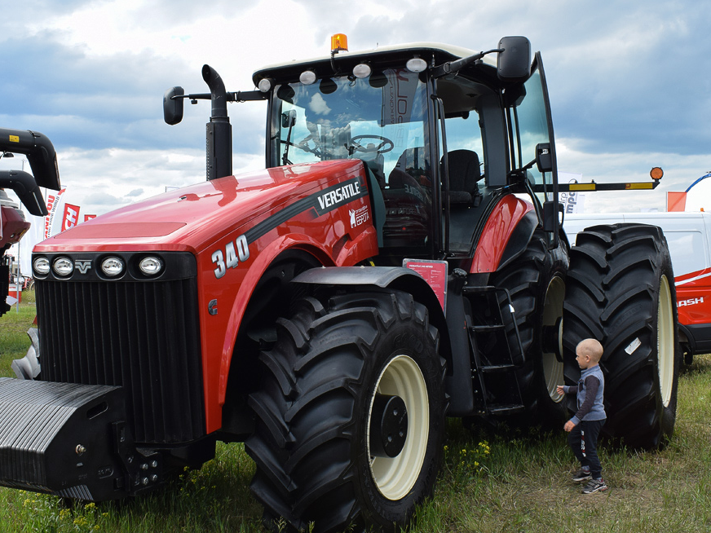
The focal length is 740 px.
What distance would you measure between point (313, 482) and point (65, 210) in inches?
724

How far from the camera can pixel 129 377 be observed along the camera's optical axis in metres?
3.07

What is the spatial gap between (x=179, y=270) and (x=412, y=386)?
1.38 m

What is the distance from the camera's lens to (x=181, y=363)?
3.00 metres

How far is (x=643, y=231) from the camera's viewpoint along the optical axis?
5.51m

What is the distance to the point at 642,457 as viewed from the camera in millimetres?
4990

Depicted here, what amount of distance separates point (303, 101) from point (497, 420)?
2506mm

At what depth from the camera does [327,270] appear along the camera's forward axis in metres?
3.57

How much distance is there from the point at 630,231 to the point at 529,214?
728 millimetres

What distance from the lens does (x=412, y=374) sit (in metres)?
3.67

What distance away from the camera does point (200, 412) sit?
9.94ft

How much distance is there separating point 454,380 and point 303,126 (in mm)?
1877

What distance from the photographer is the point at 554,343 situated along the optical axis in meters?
5.35

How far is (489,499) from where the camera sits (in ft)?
13.7

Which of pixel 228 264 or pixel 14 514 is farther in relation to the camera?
pixel 14 514

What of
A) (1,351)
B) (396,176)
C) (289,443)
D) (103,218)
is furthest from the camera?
(1,351)

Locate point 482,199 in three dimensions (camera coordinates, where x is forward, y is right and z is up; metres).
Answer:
(5.23, 0.89, 0.47)

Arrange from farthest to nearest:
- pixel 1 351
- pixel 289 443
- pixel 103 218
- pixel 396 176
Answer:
pixel 1 351
pixel 396 176
pixel 103 218
pixel 289 443

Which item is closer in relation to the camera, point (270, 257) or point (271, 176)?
point (270, 257)

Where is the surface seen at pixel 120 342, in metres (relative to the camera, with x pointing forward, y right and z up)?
(3.06, -0.98, -0.32)

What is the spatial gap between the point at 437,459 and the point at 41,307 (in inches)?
80.5

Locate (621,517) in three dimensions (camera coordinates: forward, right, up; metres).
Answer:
(3.93, 1.38, -1.30)
